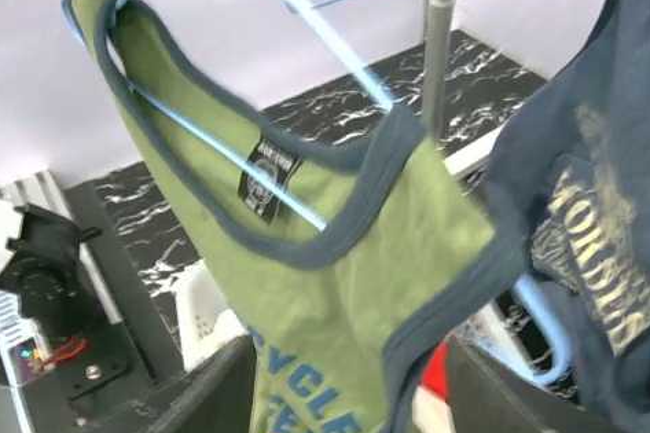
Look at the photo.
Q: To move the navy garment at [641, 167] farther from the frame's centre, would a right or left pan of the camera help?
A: left
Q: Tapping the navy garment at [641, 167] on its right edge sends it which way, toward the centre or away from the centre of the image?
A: toward the centre
